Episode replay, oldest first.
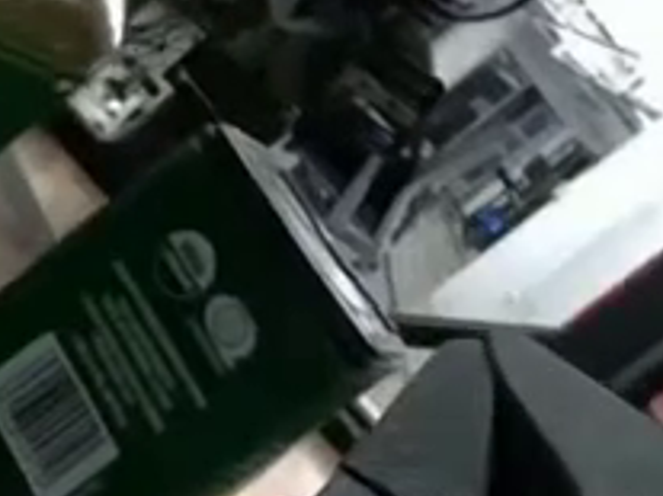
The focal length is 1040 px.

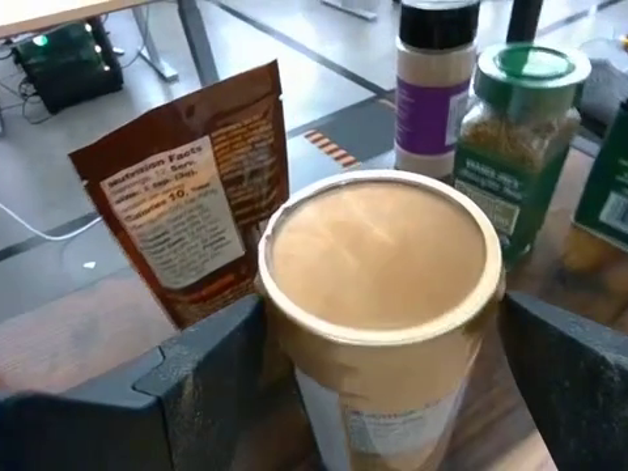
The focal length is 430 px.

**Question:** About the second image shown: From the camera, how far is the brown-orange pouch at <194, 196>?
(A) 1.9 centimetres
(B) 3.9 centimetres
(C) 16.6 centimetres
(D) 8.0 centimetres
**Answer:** C

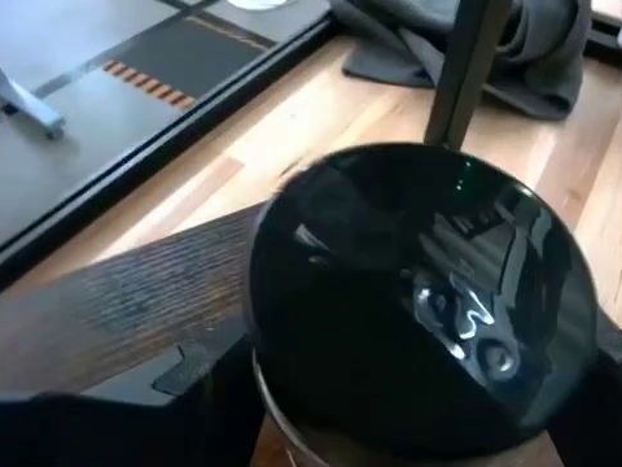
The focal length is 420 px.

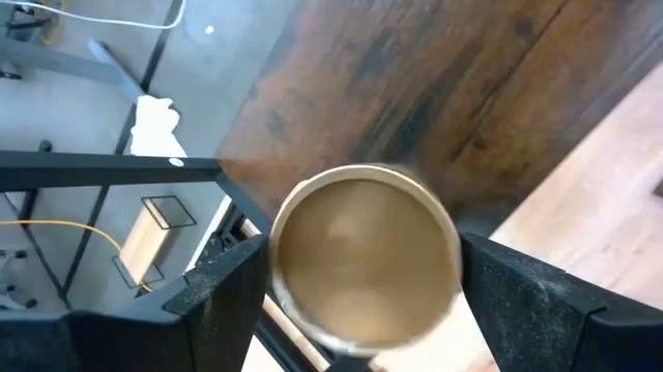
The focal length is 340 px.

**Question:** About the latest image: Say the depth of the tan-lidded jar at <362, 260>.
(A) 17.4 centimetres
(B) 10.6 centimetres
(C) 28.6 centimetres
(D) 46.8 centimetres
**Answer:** B

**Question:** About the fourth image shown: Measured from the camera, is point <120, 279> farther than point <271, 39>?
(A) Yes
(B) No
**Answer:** A

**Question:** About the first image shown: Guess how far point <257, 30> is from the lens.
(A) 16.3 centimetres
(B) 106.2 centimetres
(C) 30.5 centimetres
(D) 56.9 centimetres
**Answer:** D

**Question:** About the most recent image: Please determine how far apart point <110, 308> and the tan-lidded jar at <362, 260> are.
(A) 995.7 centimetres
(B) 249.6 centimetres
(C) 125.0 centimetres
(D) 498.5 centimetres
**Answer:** B

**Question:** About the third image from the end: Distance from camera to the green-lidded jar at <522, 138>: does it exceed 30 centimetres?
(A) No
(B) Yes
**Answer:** A

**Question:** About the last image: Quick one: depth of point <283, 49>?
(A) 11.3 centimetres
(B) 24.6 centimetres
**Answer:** B

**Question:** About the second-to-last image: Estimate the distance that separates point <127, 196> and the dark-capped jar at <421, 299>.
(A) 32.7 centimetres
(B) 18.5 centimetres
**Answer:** A

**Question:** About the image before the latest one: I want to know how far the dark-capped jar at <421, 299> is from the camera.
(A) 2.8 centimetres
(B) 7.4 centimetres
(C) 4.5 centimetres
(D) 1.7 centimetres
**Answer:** B

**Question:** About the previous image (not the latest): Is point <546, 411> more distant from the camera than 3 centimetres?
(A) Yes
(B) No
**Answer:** A

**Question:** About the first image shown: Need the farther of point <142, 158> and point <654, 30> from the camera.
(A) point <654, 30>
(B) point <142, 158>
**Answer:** A

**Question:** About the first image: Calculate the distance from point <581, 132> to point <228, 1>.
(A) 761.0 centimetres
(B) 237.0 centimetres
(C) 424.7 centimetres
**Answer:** C

